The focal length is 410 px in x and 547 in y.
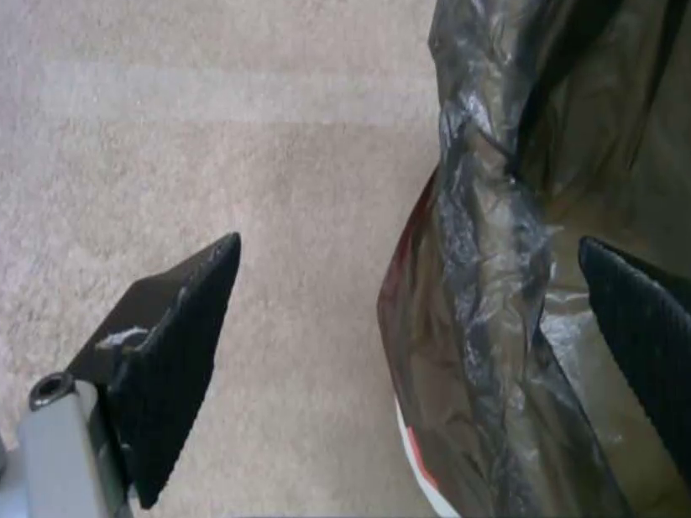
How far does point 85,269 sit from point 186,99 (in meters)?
0.129

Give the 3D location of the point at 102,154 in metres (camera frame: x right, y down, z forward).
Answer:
(-0.192, -0.062, 0.330)

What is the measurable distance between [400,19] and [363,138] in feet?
0.382

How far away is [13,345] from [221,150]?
173mm

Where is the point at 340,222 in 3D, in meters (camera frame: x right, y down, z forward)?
(-0.004, -0.022, 0.340)

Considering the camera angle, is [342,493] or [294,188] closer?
[342,493]

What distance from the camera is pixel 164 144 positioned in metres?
0.338

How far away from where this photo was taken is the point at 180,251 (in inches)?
12.50

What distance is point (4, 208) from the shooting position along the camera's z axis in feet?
1.014

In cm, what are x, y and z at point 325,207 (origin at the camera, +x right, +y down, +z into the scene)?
(-1.6, -3.2, 34.2)

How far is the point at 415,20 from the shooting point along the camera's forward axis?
413mm

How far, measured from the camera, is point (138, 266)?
30.9 centimetres

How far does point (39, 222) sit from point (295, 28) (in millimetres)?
243

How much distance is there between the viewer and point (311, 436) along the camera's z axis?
287 millimetres

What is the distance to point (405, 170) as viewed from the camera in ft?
1.191

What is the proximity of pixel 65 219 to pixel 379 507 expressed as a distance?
27.5 cm

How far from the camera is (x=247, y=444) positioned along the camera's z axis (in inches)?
11.07

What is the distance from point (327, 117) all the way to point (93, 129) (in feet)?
0.623

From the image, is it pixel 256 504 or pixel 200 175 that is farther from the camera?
pixel 200 175

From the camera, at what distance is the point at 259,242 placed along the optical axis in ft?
1.061
